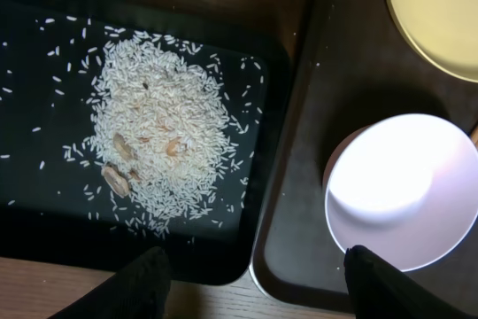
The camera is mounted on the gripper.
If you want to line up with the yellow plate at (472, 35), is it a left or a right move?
right
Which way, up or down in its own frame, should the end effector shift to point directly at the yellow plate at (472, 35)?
up
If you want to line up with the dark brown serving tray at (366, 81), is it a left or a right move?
right
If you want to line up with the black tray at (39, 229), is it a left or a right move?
left
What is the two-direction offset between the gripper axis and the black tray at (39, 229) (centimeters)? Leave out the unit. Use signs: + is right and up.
[-17.9, -8.4]
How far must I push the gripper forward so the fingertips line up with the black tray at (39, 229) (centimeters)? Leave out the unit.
11.5
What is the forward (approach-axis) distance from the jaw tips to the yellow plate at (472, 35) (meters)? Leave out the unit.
0.180
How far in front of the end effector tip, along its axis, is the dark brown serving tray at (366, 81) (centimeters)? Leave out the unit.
16.7
